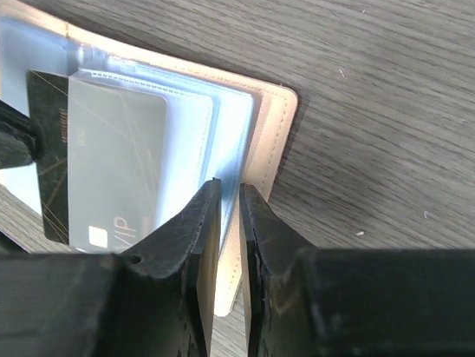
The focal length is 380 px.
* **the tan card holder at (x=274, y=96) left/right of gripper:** Right
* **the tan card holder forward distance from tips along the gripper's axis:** 2.4 cm
